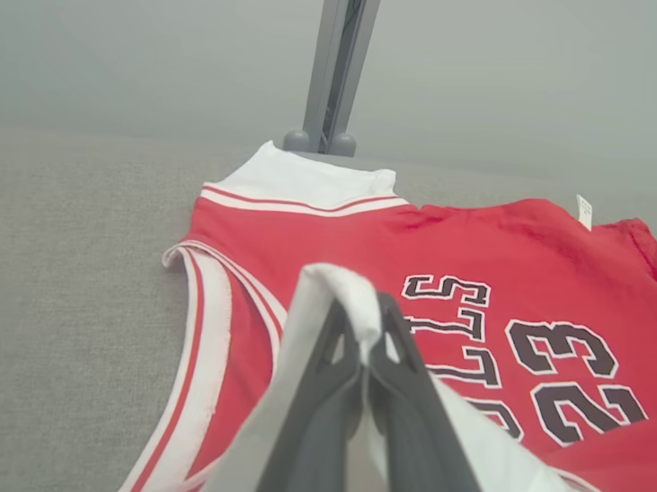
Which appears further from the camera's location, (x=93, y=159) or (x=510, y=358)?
(x=93, y=159)

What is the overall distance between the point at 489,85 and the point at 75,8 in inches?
22.33

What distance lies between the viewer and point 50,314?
23.9 centimetres

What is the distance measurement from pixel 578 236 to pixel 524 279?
0.07 m

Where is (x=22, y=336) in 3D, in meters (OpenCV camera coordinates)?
(-0.150, 0.045, 0.228)

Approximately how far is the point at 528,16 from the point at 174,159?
0.54m

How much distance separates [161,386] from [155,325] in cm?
3.8

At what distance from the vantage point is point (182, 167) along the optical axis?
370 mm

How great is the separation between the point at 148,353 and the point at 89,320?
0.04 meters

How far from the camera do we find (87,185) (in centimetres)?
32.9

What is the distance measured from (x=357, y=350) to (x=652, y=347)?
1.043ft

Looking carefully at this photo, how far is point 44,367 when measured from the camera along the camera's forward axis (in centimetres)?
21.7

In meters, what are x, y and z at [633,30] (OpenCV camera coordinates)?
(0.461, -0.329, 0.633)

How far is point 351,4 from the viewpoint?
1.972 feet

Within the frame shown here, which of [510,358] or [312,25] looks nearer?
[510,358]

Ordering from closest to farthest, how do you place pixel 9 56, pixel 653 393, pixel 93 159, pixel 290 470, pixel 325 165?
1. pixel 290 470
2. pixel 653 393
3. pixel 93 159
4. pixel 325 165
5. pixel 9 56

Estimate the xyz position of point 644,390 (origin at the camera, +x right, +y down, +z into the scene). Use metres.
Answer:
(0.208, 0.095, 0.263)

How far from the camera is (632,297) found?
317 millimetres

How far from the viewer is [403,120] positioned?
72.1cm

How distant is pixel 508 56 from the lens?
0.65m

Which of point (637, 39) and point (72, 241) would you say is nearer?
point (72, 241)

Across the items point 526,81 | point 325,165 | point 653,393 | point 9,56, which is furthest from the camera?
point 526,81

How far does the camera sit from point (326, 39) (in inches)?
24.46
